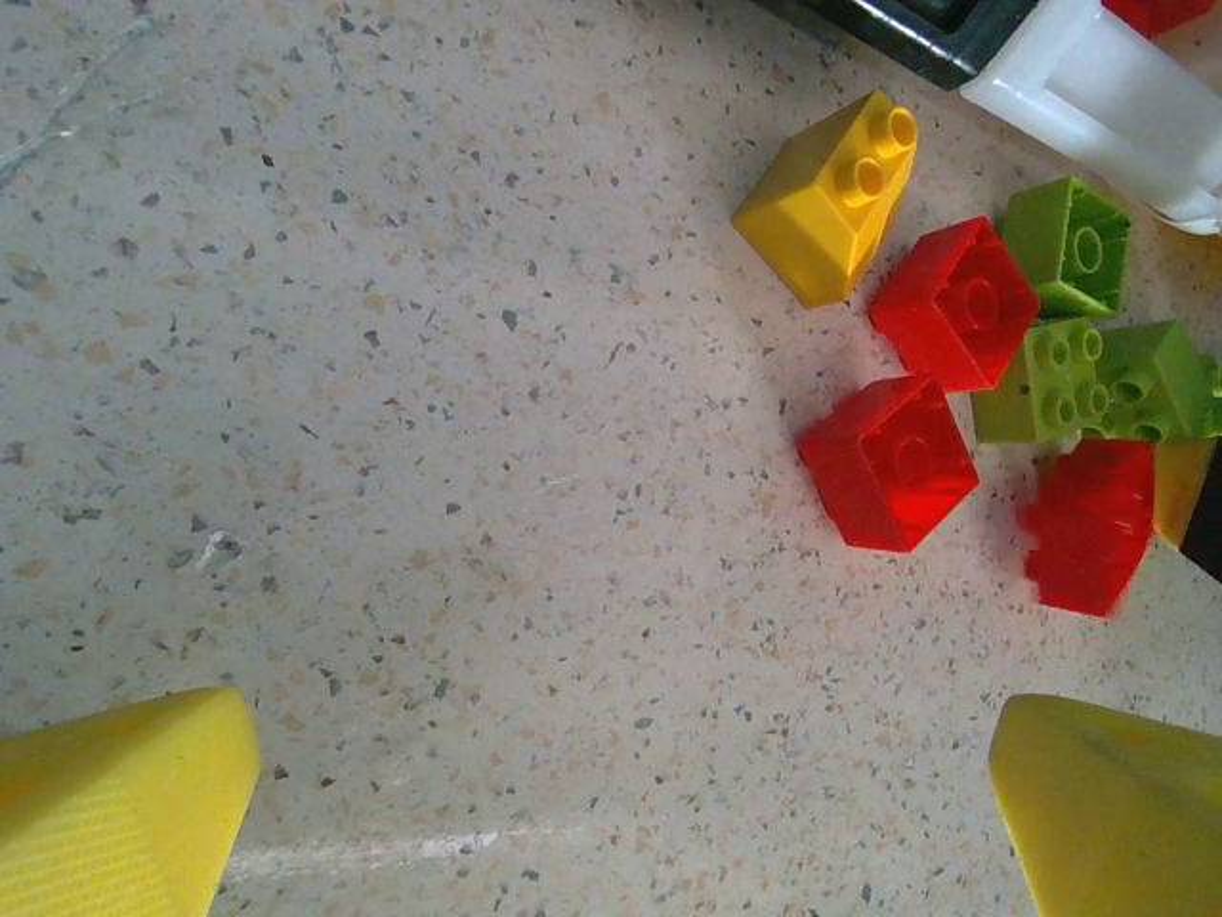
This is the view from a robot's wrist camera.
The true width of the red lego located at (888, 463) is 3.7 cm.
In camera coordinates, the yellow lego located at (816, 214) has a depth of 16.0 cm.
Judging by eye, the green lego located at (1062, 230) is 20.1 cm from the camera.
